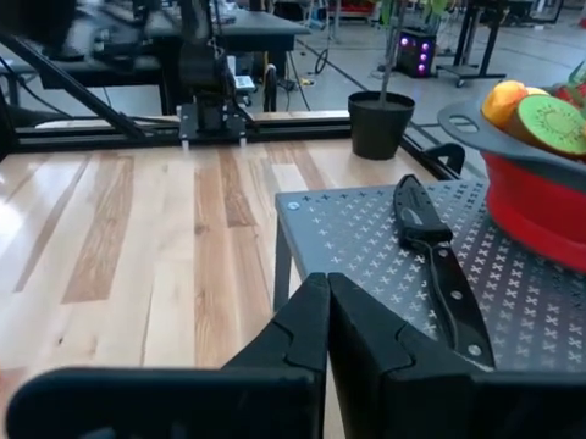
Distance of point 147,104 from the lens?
Roughly 115 centimetres.
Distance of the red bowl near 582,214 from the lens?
Roughly 22 centimetres.
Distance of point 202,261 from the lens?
Roughly 46 centimetres.
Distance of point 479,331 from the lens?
Roughly 20 centimetres.
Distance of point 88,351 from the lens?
Roughly 35 centimetres.
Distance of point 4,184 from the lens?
Roughly 60 centimetres.
